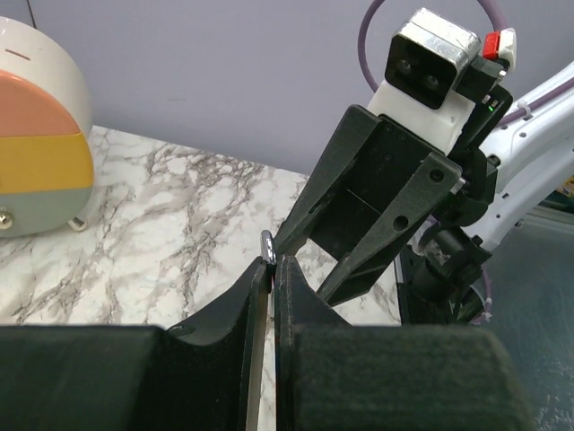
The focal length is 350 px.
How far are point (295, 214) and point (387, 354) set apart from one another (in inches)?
6.88

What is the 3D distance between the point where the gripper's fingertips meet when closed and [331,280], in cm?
5.3

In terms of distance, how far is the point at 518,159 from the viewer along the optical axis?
364 mm

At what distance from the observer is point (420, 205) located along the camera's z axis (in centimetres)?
19.8

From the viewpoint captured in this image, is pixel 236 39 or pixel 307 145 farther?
pixel 307 145

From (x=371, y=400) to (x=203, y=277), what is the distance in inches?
20.12

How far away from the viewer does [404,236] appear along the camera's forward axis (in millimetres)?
212

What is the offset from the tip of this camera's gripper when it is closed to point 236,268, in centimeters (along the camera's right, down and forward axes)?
(-7.6, 5.5, 39.4)

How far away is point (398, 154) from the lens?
217 millimetres

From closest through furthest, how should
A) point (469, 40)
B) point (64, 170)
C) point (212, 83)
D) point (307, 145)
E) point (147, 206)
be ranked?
point (469, 40), point (64, 170), point (147, 206), point (212, 83), point (307, 145)

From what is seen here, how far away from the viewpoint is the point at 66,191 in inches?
18.33

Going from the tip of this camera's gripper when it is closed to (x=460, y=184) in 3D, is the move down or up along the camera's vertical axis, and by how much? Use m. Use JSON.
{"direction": "up", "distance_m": 0.040}

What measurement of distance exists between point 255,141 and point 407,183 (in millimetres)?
610

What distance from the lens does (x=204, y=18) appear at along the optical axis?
0.624 meters

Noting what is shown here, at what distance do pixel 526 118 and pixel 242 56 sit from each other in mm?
491

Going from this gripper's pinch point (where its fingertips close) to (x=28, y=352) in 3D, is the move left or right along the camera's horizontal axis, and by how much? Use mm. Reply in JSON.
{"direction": "left", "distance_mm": 17}

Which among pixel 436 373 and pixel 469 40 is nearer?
pixel 436 373

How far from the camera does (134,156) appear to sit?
688 mm

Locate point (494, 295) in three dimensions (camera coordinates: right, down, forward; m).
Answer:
(0.355, 0.131, 0.605)

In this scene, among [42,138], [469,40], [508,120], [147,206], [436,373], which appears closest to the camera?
[436,373]

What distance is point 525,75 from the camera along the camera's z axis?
0.635 m

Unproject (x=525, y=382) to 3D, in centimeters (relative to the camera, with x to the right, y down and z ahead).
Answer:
(33.3, 22.9, 49.3)

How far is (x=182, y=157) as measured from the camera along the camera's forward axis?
0.716 metres

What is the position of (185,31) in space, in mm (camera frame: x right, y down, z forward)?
(-194, -347, 642)

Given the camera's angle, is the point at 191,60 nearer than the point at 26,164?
No

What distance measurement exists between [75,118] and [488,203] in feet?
1.551

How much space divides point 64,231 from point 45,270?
0.075 meters
